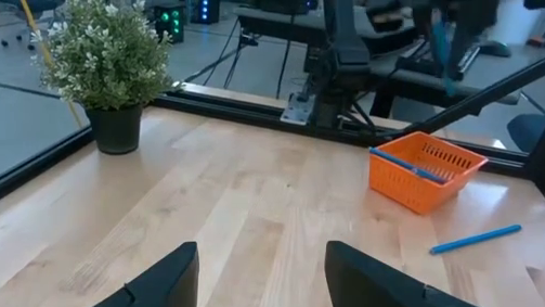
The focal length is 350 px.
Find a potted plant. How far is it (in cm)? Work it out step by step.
Location: (106, 74)
Endpoints: (42, 77), (168, 77)
Size in the image = 168 − 42 = 126 px
Real size ≈ 16.3 cm
Depth = focal length × real size ÷ size in the image = 350 × 16.3 ÷ 126 = 45.3 cm
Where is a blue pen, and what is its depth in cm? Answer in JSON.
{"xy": [451, 245], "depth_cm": 42.3}
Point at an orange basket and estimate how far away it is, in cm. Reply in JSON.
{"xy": [437, 156], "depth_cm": 57.2}
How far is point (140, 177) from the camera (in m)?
0.505
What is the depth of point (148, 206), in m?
0.450
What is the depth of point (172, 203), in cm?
46.0
